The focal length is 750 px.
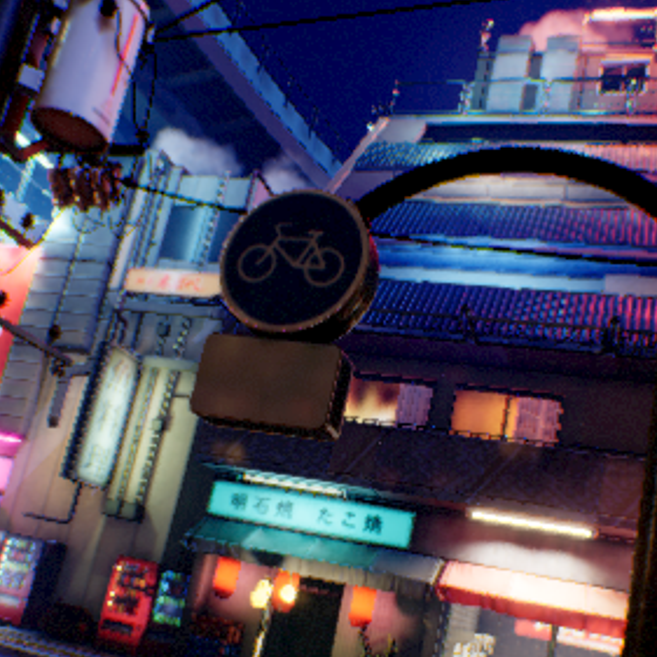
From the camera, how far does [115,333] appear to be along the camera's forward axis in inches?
794

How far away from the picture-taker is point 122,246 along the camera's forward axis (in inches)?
825

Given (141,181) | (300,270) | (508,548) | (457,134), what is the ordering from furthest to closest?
(457,134), (141,181), (508,548), (300,270)

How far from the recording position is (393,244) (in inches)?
706

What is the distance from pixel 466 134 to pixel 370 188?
5.37 m

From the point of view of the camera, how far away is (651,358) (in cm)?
1310

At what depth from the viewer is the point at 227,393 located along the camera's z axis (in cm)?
254

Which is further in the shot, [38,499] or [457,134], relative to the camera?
[457,134]

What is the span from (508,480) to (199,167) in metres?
33.2

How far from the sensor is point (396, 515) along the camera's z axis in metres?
14.3

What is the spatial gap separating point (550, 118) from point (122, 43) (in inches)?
679

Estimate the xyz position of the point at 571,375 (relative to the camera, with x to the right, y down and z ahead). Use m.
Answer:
(4.83, 0.99, 14.67)

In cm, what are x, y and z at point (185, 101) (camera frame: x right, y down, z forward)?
(-704, -1095, 4009)

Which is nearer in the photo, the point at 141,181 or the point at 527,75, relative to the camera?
the point at 141,181

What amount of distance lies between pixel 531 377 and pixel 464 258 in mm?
4200

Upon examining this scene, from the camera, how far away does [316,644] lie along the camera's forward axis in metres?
17.4

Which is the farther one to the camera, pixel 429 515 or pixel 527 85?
pixel 527 85

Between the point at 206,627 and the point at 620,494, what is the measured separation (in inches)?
332

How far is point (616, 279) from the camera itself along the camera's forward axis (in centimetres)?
1711

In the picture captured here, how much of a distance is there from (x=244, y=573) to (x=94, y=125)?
10391 mm

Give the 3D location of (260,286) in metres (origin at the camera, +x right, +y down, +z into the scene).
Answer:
(-0.23, -0.13, 2.67)

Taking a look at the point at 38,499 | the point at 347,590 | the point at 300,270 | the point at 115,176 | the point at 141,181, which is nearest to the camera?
the point at 300,270

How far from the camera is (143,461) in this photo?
18592mm
